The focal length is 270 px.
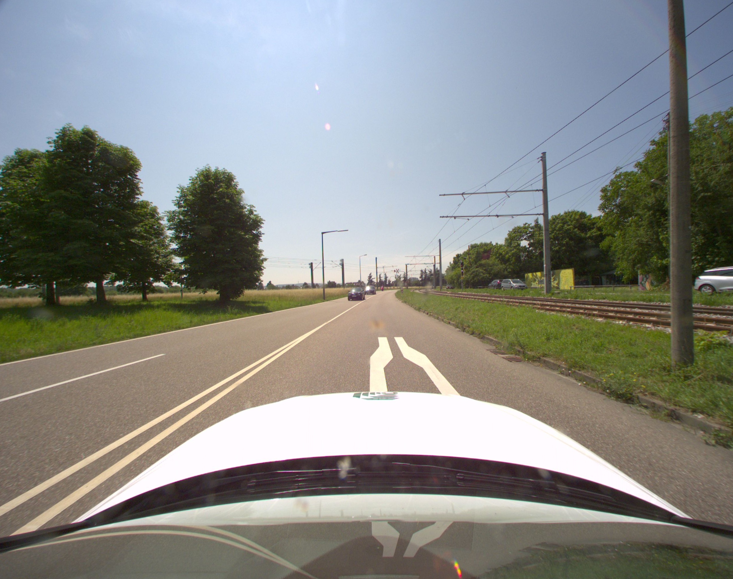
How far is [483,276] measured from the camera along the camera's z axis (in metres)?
58.5

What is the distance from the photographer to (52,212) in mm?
14737

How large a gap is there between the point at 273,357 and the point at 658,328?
8586mm

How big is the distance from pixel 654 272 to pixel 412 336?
21.3 meters

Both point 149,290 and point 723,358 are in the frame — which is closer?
point 723,358

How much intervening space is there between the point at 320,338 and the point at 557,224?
60.7m

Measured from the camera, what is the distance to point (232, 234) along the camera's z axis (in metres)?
20.8

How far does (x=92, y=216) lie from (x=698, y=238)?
3629 cm

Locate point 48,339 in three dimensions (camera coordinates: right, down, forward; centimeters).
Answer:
(-952, 150, 807)

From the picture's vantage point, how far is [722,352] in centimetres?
407

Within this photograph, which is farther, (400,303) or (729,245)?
(400,303)

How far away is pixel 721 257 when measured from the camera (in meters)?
15.7

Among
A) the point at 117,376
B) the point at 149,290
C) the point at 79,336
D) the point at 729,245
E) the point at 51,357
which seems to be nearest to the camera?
the point at 117,376

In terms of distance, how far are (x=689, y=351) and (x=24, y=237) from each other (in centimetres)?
2840

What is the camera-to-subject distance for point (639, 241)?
20240 millimetres

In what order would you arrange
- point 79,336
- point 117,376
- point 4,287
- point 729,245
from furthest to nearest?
point 4,287
point 729,245
point 79,336
point 117,376

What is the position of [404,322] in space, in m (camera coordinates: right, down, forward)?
(1.50, 1.54, 12.36)

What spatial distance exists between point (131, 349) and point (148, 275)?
13.4 meters

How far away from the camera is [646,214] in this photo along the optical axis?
1953 cm

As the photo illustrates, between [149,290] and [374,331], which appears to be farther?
[149,290]

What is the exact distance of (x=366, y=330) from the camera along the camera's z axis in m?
9.97

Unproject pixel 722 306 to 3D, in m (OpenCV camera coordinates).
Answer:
(11.90, 0.63, 9.30)

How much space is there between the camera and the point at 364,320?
13213 millimetres
